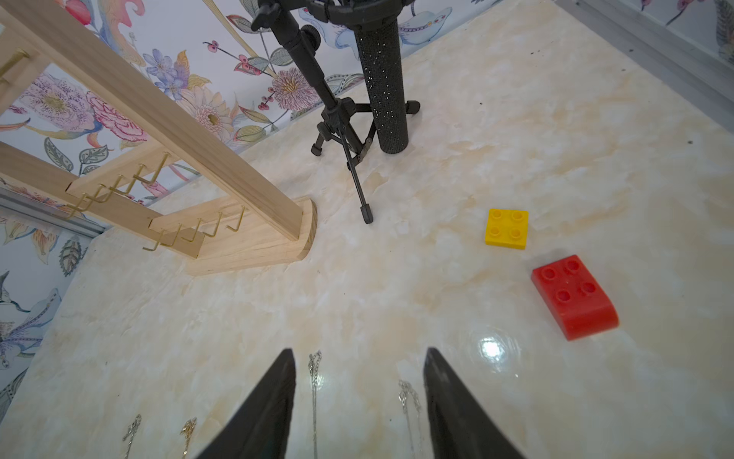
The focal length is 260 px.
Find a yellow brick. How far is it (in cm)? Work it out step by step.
Pixel: (507, 229)
Edges: (504, 247), (509, 209)
Size in pixels = √((509 - 504)² + (247 - 209)²) = 38 px
Actual size ≈ 3.4 cm
Depth = focal length · actual size / size in pixels = 260 · 3.4 / 38 = 23.3 cm
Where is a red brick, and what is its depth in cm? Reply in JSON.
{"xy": [574, 296], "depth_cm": 18.5}
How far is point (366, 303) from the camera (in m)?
0.273
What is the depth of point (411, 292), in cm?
25.6
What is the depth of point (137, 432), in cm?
33.3
